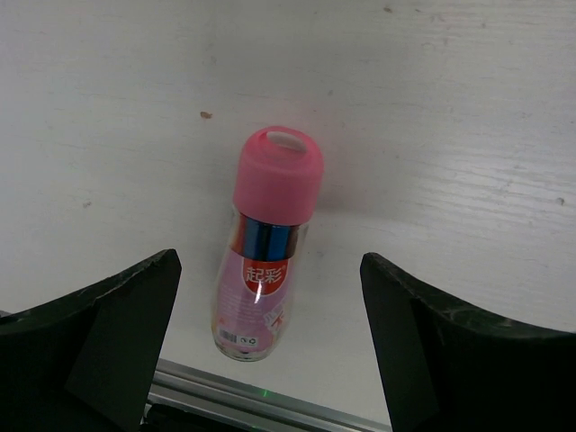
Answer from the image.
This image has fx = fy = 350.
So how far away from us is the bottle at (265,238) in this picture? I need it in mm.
It's 176 mm away.
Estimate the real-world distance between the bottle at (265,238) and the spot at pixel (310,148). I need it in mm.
That's roughly 52 mm.
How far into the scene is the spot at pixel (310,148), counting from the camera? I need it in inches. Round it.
The depth is 7 in.
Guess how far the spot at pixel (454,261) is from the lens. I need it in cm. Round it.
The spot at pixel (454,261) sits about 19 cm away.
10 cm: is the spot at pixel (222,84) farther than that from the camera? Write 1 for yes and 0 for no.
1
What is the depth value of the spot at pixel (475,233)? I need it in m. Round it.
Its depth is about 0.19 m.
